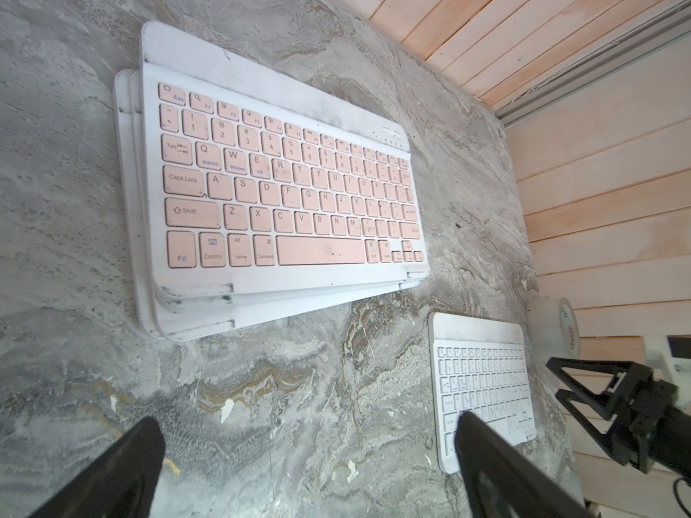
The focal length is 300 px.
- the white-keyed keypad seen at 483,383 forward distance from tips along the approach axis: 7.6 inches
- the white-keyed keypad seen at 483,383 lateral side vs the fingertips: Right
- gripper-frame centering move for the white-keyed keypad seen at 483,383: Right by 8.3 inches and down by 7.8 inches
